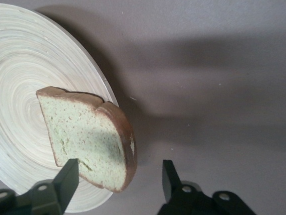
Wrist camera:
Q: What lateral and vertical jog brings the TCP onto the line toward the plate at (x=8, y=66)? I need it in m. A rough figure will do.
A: 0.17 metres to the left, 0.09 metres up
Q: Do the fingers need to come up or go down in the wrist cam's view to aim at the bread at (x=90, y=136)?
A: Up
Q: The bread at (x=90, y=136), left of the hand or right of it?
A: Left
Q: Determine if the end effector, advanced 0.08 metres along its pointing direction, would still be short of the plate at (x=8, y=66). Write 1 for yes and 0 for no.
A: 1
